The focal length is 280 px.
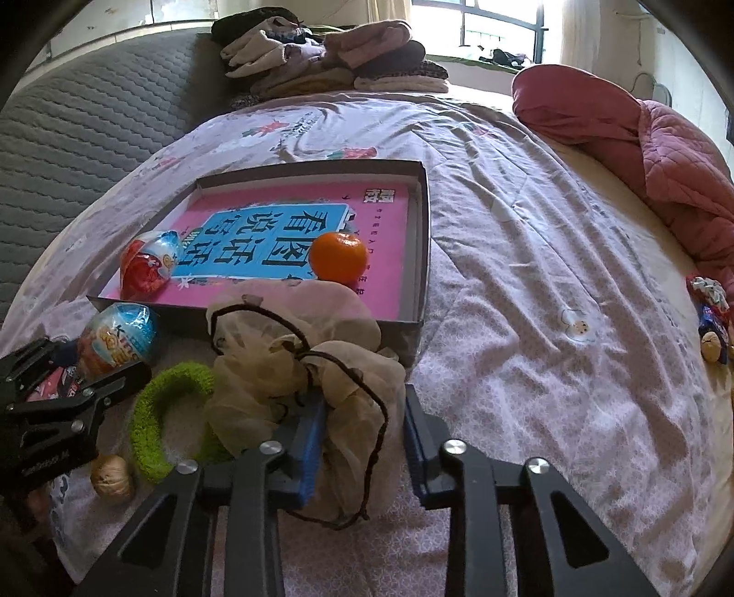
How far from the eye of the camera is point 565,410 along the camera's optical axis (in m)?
0.125

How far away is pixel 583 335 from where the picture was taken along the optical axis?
15.1 cm

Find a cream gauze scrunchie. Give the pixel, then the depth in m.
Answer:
(297,363), 0.105 m

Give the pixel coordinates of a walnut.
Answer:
(110,478)

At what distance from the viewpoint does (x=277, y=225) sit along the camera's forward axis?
0.246 m

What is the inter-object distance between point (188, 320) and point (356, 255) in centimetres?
11.5

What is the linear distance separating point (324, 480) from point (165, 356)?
5.78 inches

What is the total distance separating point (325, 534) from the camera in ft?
0.327

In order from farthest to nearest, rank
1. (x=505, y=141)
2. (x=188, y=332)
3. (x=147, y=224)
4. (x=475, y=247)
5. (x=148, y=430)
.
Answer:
(x=505, y=141)
(x=147, y=224)
(x=475, y=247)
(x=188, y=332)
(x=148, y=430)

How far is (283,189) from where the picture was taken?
11.66 inches

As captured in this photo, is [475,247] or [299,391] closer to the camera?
[299,391]

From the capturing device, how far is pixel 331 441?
99mm

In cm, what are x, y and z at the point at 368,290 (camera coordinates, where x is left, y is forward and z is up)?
(-0.3, 18.2, 2.0)

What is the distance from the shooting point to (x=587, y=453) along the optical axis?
0.106 metres

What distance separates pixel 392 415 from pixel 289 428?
0.121ft

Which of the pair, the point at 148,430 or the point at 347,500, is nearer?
the point at 347,500

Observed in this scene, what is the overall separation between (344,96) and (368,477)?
0.898 meters

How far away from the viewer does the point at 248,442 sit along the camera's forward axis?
0.319 feet

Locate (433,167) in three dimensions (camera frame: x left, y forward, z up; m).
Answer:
(-0.089, 0.317, 0.198)

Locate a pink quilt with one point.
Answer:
[665,152]
